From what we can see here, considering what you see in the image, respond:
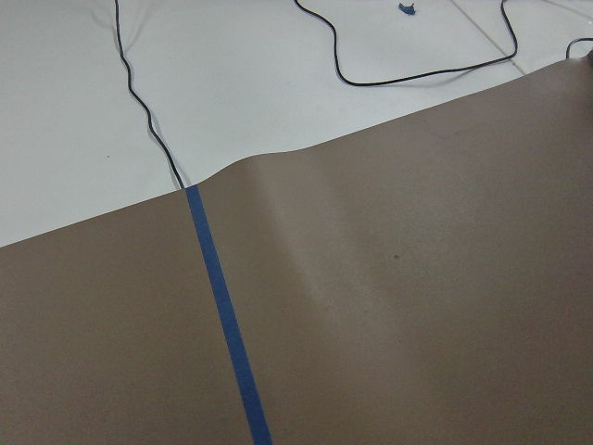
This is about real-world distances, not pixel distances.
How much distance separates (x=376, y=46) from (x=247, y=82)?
180mm

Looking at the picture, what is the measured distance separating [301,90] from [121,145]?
23.0cm

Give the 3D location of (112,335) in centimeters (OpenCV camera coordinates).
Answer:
(-12.3, 7.3, 28.7)

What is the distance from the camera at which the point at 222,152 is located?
502 millimetres

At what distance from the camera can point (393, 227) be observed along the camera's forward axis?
1.019 ft

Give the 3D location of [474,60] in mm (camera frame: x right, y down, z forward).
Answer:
(227, -209, 549)

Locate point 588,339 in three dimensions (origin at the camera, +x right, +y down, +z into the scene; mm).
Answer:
(175, 69, 257)

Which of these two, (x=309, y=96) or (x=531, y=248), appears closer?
(x=531, y=248)

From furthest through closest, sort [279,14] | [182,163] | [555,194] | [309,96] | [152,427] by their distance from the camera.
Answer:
[279,14] > [309,96] > [182,163] > [555,194] > [152,427]

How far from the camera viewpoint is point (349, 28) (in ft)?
1.974

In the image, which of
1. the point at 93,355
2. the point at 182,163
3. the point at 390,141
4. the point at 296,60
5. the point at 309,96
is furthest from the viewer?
the point at 296,60

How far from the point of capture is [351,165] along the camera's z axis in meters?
0.342

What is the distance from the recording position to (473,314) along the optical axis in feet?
0.894

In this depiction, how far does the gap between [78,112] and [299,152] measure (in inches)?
14.09

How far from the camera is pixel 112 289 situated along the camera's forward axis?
304 mm

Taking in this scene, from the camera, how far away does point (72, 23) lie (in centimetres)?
65.6

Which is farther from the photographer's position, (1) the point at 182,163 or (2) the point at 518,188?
(1) the point at 182,163

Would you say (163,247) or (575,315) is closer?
(575,315)

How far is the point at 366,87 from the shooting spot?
21.21 inches

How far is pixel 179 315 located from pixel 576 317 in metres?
0.253

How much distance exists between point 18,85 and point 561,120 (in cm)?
65.3

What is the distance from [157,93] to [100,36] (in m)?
0.167

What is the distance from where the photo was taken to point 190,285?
0.300 metres
